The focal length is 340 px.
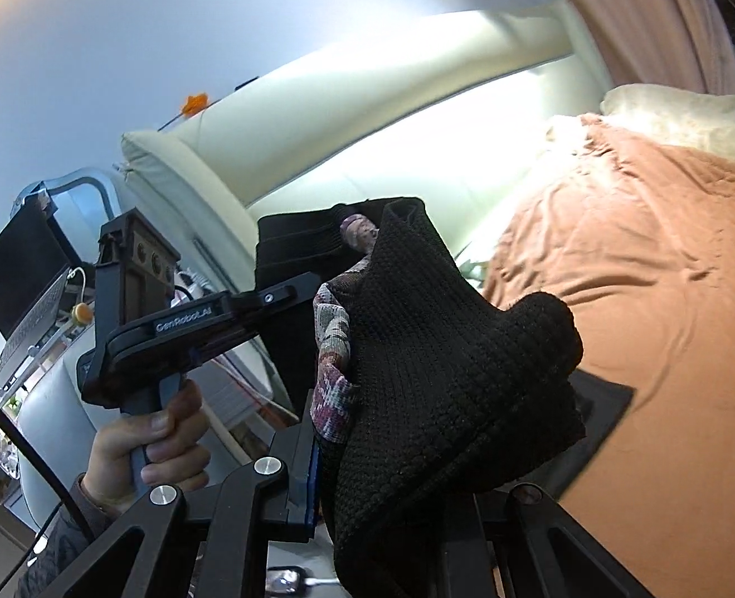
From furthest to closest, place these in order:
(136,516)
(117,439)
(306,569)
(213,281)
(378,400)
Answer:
(213,281)
(306,569)
(117,439)
(378,400)
(136,516)

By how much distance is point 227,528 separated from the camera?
0.05 meters

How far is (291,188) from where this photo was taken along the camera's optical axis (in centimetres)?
71.5

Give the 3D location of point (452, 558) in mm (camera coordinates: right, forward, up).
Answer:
(17, 49, -47)

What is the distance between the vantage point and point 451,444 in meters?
0.06

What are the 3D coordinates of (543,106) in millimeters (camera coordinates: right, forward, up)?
(657, 1019, 708)

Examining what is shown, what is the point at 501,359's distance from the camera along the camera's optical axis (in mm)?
62

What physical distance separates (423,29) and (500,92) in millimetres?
325

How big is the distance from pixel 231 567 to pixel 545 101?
1.45 m

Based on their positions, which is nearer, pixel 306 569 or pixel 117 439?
pixel 117 439

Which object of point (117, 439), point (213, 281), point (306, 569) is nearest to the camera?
point (117, 439)

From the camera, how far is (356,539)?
66mm

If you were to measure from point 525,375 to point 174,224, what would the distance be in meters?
0.66

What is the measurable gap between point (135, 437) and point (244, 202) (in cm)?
62.2

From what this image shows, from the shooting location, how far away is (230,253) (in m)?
0.62

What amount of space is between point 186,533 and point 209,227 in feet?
2.02

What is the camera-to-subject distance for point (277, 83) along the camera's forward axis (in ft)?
2.24

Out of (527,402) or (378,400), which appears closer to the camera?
(527,402)

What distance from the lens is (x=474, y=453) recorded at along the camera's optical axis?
0.201 feet

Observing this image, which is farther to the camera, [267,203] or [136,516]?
[267,203]

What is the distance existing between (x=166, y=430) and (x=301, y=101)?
30.31 inches

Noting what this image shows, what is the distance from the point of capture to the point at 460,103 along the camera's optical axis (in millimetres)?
884

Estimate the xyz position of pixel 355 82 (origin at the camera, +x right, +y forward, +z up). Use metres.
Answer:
(-0.022, 0.761, 0.550)
